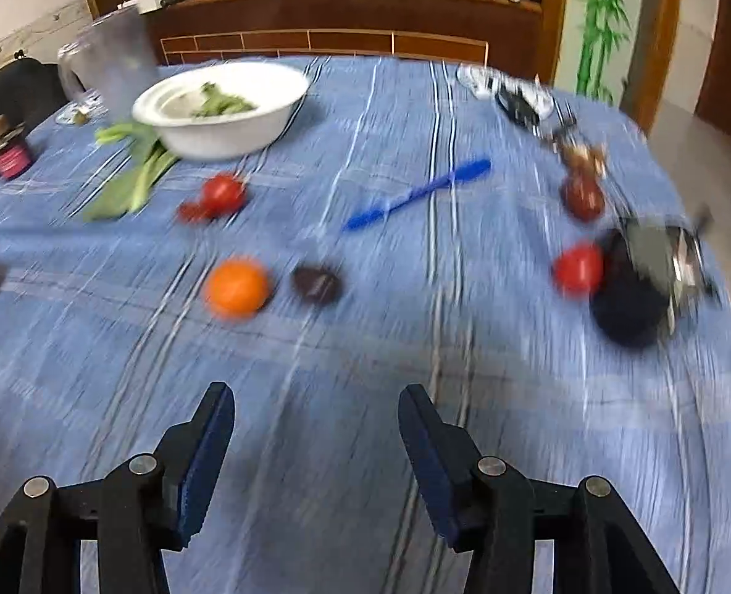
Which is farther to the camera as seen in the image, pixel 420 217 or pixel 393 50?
pixel 393 50

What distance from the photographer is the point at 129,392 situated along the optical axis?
0.166 metres

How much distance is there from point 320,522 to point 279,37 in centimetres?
94.4

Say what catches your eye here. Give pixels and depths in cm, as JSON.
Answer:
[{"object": "loose orange", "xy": [237, 289], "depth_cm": 18.3}, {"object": "white bowl", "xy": [221, 126], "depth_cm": 24.2}, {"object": "red tomato", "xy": [578, 269], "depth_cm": 19.0}, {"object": "blue pen", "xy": [419, 194], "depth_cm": 25.3}, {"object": "dark round fruit", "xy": [315, 284], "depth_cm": 18.9}]

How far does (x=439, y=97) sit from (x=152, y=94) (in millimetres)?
285

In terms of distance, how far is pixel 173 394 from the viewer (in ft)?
0.549

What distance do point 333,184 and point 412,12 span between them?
62.7 centimetres

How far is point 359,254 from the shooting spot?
0.219m

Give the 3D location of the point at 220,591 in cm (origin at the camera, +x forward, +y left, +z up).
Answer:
(11.2, 5.4, -12.2)

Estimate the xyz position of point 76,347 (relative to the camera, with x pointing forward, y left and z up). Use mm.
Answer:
(178, 172, -32)

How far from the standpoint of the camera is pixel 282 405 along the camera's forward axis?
16.7cm

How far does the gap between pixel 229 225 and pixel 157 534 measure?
20.8cm

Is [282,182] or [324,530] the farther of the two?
[282,182]

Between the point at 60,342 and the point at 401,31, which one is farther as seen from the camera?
the point at 401,31

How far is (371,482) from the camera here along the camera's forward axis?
14.6 cm

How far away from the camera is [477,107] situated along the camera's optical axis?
342 millimetres

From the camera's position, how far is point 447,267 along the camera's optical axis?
216mm

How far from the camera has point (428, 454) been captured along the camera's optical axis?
3.42 inches
